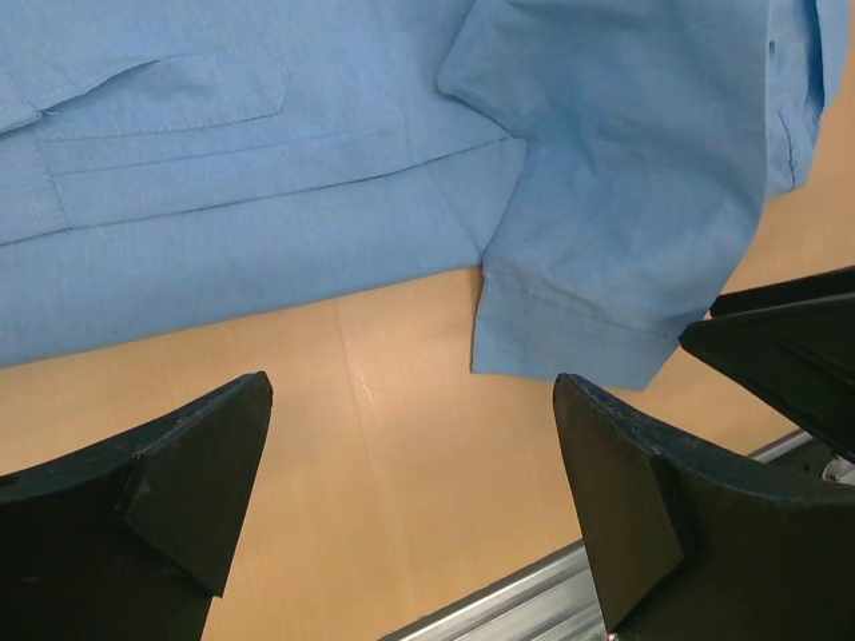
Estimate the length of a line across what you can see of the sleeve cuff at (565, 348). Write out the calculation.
True size ≈ 10.4 cm
Edges: (476, 323), (654, 373)
Apparent size = √((654 - 476)² + (373 - 323)²) = 185 px
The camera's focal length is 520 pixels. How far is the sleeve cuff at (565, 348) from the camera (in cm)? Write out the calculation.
Depth = focal length · true size / apparent size = 520 · 10.4 / 185 = 29.2 cm
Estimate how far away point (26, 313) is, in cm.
20.3
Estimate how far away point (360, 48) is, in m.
0.249
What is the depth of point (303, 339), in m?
0.262
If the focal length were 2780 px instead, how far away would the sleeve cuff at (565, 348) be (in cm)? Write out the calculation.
Depth = focal length · true size / apparent size = 2780 · 10.4 / 185 = 156.3 cm
